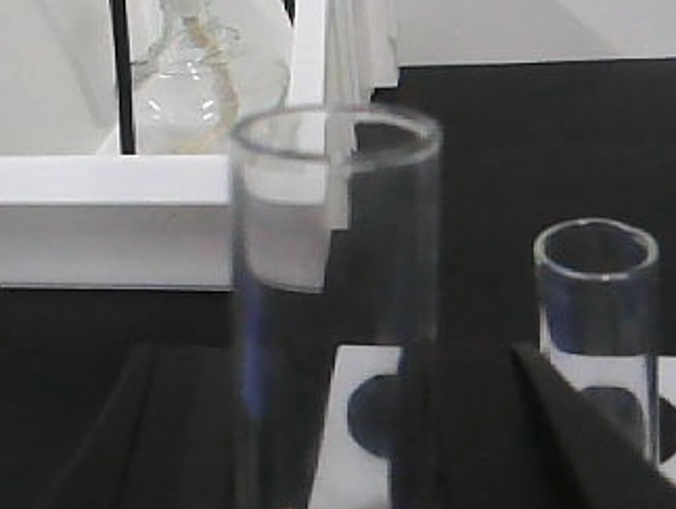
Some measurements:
Input: Hey, which is nearer the camera, the spot at pixel <346, 290> or the spot at pixel <505, 292>?
Output: the spot at pixel <346, 290>
Input: What is the direct line distance between the spot at pixel <124, 443> and the spot at pixel <670, 112>? In cm, please.
Output: about 44.2 cm
Input: Out of the spot at pixel <599, 45> and the spot at pixel <124, 443>, which one is the farther away?
Output: the spot at pixel <599, 45>
